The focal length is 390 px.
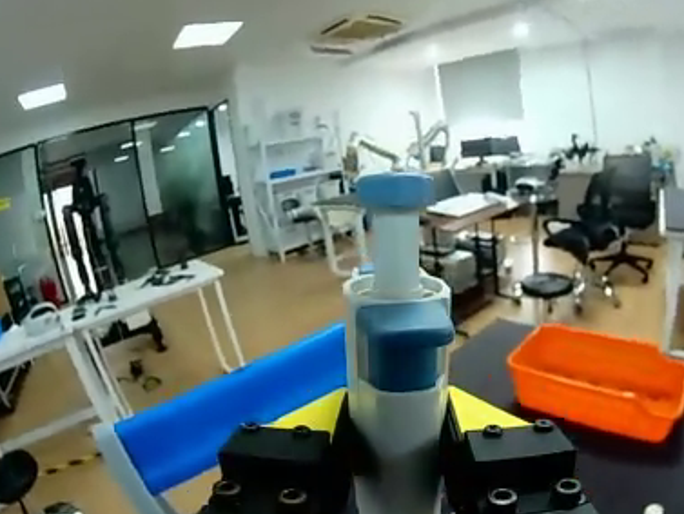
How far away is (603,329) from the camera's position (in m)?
1.890

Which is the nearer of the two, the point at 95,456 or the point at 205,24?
the point at 95,456

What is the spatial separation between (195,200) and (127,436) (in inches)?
229.15

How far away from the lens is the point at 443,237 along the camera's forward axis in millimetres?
3104

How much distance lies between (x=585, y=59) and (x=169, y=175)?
609.0cm

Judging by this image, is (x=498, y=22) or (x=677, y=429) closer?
(x=677, y=429)

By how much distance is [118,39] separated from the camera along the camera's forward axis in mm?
2629

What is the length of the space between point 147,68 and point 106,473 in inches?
158.19

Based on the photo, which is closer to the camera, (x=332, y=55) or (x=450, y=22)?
(x=450, y=22)

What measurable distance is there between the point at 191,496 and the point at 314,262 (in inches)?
124.75

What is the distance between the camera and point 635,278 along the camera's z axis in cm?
236.3

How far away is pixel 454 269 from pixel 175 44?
3.381 meters

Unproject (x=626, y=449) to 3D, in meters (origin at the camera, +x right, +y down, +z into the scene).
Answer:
(0.392, 0.283, 0.387)

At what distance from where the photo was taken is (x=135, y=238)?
512.8cm

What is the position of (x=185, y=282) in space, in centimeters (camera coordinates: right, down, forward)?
(-74.2, 12.1, 172.2)

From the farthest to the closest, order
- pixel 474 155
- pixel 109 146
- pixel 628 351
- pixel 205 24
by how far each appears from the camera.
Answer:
pixel 474 155 → pixel 109 146 → pixel 205 24 → pixel 628 351

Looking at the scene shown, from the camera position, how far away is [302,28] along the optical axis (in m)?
3.547

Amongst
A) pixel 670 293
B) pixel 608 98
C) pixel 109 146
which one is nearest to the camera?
pixel 670 293

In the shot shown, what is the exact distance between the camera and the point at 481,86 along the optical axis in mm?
5271

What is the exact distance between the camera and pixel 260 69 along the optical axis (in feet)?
14.756

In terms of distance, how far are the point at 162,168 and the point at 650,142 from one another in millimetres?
6331

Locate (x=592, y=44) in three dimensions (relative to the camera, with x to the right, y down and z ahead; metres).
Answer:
(3.145, -2.788, 3.653)

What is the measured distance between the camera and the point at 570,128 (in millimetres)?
4344
